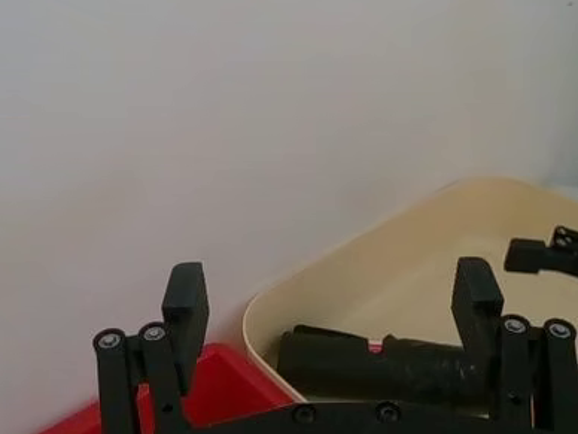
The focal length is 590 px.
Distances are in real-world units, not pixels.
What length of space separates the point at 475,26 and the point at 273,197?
8.87 inches

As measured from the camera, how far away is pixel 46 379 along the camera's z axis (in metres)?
0.32

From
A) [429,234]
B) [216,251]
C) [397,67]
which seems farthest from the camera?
[429,234]

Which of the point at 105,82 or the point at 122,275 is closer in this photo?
the point at 105,82

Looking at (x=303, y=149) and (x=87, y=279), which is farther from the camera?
(x=303, y=149)

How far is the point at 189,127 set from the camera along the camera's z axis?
315 millimetres

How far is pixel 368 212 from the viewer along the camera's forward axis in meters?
0.47

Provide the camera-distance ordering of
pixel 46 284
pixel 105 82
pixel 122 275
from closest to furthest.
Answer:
pixel 105 82 → pixel 46 284 → pixel 122 275

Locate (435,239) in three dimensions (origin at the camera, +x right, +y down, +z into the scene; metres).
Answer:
(0.140, 0.021, 0.556)

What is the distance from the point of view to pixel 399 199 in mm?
498

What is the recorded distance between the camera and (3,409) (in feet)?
1.02

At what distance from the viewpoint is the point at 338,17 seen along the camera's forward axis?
352mm

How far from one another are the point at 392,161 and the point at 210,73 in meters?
0.20

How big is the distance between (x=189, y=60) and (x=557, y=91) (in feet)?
1.60

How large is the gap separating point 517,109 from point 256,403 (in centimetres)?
40.3

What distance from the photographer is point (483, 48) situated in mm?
483

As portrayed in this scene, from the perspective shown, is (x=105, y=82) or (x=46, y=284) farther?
(x=46, y=284)

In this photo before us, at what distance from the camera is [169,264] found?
0.35 meters

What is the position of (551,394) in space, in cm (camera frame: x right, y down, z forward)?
(5.9, 4.0, 12.9)

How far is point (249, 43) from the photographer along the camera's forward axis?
0.32 m

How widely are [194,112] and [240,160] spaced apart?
49 millimetres

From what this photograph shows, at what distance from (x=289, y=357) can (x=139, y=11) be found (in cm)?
25.0

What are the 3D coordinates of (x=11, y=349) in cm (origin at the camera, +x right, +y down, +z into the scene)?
(-13.8, 6.6, 29.8)
